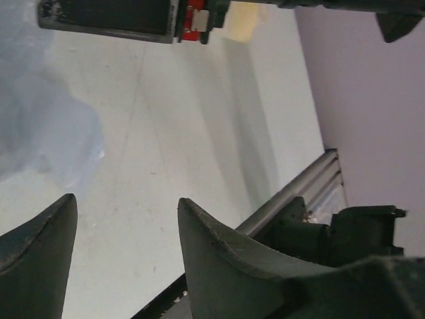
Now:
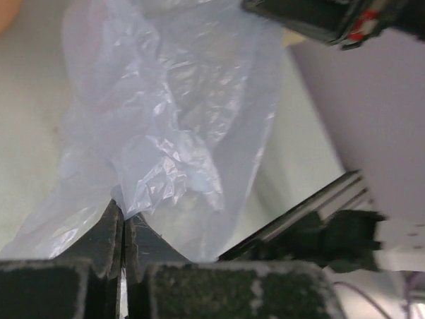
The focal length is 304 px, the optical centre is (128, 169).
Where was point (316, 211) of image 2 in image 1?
[301, 197]
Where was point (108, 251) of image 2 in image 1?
on the gripper
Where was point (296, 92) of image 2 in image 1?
[293, 45]
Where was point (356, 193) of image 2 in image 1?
[332, 175]
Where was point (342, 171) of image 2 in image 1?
[323, 150]
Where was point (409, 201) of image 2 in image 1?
[383, 188]
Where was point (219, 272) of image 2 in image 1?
on the gripper
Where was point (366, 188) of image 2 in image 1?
[340, 170]
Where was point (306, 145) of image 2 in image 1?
[296, 113]
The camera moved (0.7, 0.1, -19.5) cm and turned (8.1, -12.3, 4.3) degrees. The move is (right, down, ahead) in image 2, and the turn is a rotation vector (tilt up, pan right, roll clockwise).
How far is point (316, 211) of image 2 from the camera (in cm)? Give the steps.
In image 1: (301, 197)
Lens distortion: small
Corrected for the turn = (301, 197) rotated by (-8.1, 12.3, -4.3) degrees = (411, 231)
Shift in x = 411 - 316 = 95 px
Pixels from centre = 411 - 128 = 283 px
Depth = (focal length * move right - pixels from centre * move ahead) / shift = (304 * 0.7 - 283 * (-19.5)) / 95 = (212.8 - (-5518.5)) / 95 = 5731.3 / 95 = 60.3 cm
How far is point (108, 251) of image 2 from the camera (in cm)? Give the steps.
In image 1: it moves with the camera, so can't triangulate
Estimated depth ~ 8.4 cm
